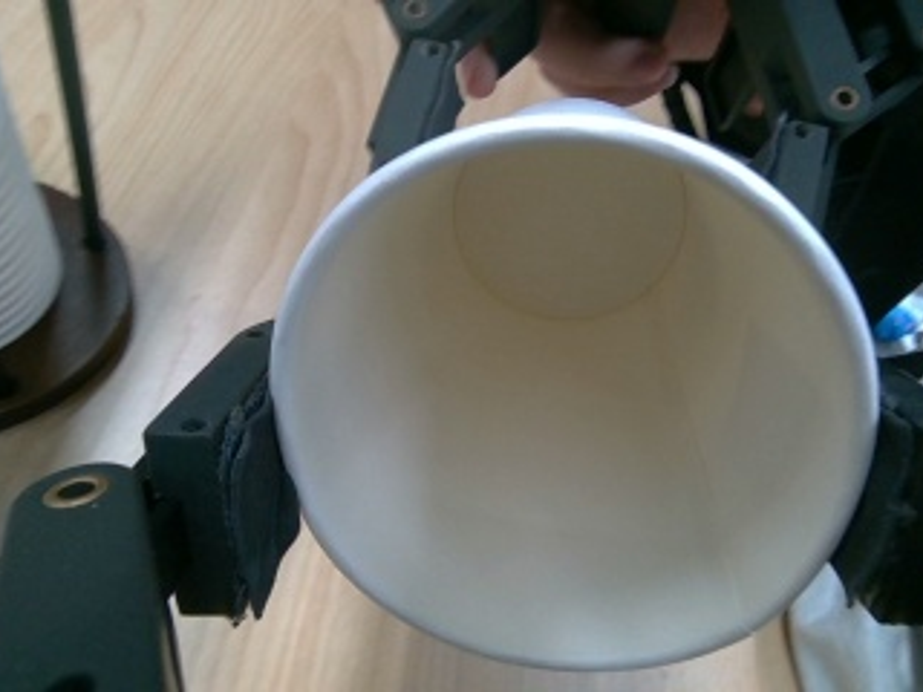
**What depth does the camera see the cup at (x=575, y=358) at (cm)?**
14.0

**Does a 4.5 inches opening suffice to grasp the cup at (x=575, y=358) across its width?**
Yep

